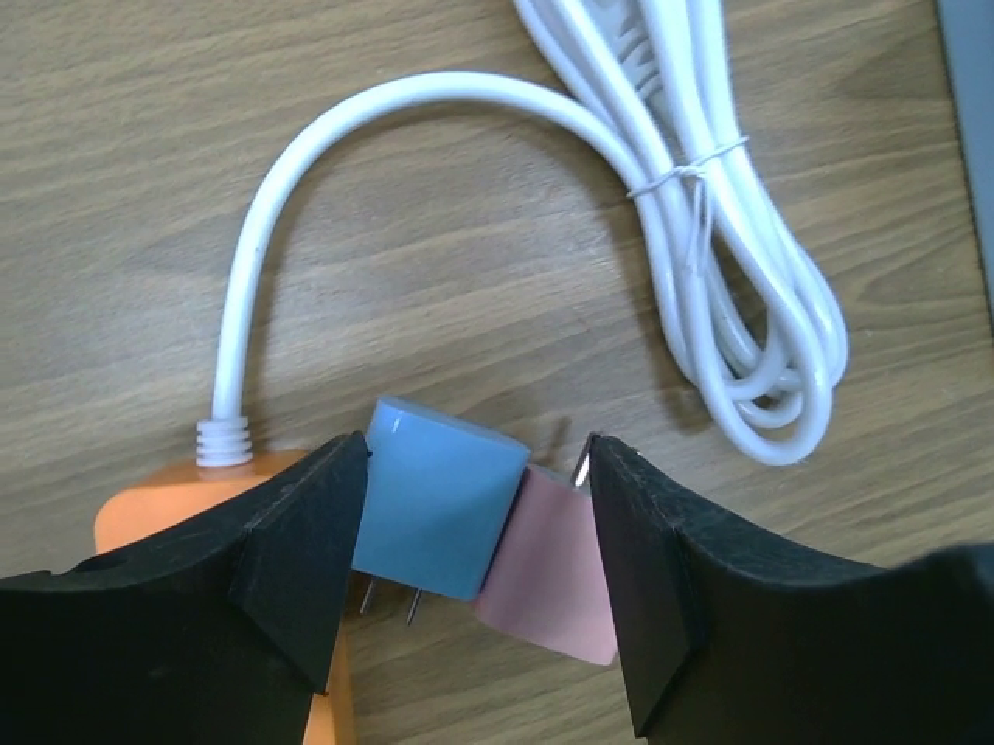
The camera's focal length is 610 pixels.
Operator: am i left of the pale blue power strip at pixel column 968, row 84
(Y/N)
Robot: Y.
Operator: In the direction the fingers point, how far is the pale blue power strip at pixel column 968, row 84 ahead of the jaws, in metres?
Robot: About 0.110 metres, forward only.
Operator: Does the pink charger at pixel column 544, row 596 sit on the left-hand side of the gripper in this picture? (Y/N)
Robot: N.
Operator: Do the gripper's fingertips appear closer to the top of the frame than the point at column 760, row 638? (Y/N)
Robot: Y.
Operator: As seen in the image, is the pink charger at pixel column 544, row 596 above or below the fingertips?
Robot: The pink charger at pixel column 544, row 596 appears below the fingertips in the image.
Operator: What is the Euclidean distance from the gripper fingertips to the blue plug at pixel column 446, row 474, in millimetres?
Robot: About 11 millimetres.
